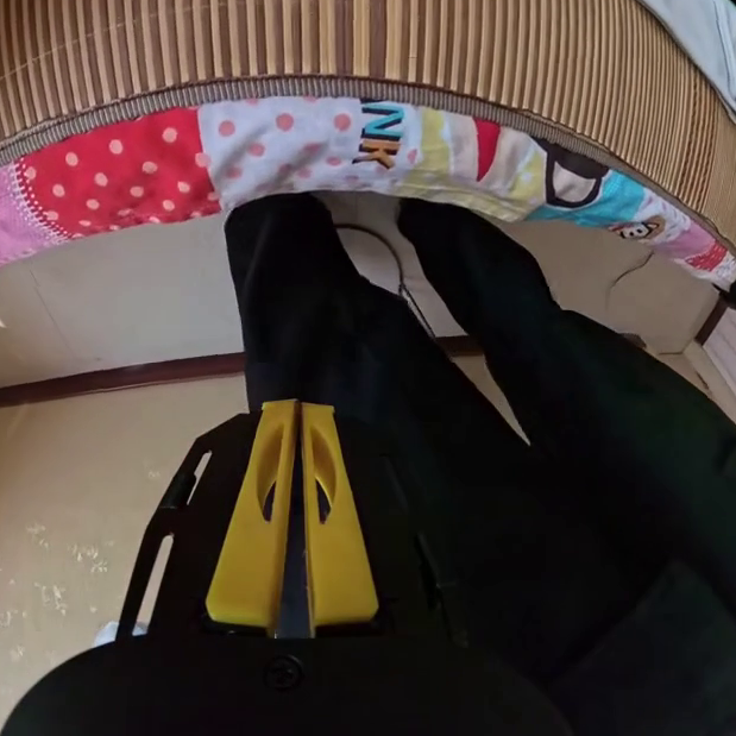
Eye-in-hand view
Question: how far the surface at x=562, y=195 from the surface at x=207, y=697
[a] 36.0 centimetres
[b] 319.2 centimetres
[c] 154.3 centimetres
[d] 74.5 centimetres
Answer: a

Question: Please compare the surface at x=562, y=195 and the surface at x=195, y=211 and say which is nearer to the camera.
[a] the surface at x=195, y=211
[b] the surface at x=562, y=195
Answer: a

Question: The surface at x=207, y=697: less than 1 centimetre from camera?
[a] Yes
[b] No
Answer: b

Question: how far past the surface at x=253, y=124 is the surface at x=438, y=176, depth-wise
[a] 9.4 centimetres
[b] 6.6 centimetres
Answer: b

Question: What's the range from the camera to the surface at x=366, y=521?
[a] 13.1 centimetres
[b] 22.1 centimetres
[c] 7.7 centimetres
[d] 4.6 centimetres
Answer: c

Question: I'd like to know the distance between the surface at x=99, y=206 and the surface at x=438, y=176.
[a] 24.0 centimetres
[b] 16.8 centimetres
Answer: a

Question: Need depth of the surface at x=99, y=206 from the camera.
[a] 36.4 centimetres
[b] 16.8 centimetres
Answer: b

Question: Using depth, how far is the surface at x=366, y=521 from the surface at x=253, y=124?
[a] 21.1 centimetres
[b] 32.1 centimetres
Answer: a

